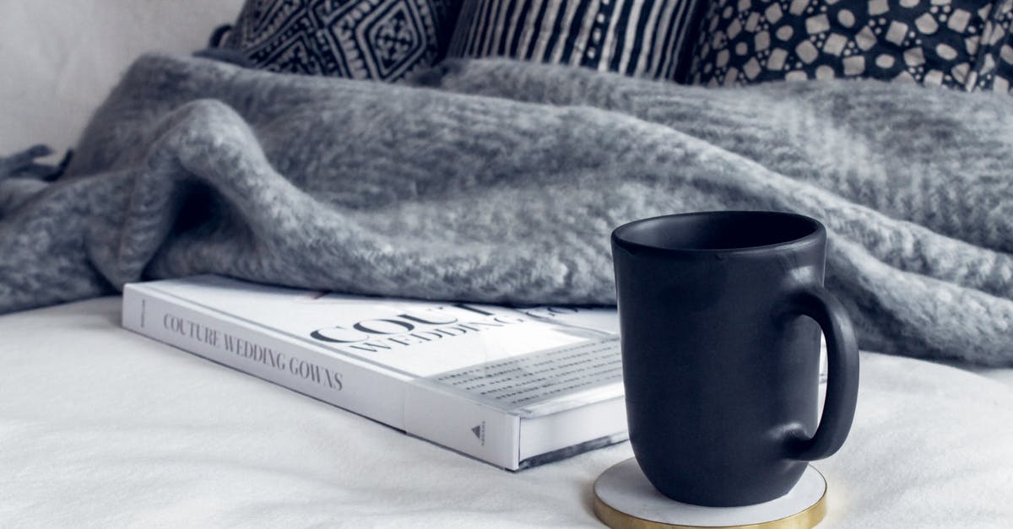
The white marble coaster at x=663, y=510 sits 26.7 inches from the camera.
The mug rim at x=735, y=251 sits 25.4 inches from the camera.
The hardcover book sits 32.8 inches from the camera.
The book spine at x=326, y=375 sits 33.7 inches from the camera.
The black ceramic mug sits 25.9 inches from the camera.
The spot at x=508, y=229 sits 39.6 inches from the camera.
